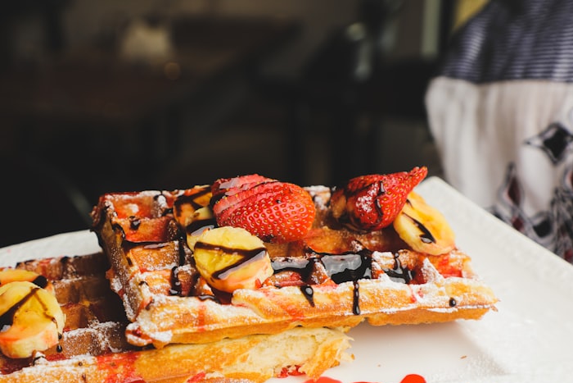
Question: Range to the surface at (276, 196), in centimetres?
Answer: 40.0

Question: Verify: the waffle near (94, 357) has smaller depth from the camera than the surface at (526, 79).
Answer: Yep.

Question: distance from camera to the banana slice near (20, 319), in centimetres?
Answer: 38.1

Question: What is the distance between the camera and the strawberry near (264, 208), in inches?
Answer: 15.6

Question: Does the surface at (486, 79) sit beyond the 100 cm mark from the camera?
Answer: Nope.

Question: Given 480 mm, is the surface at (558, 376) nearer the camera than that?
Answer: Yep.

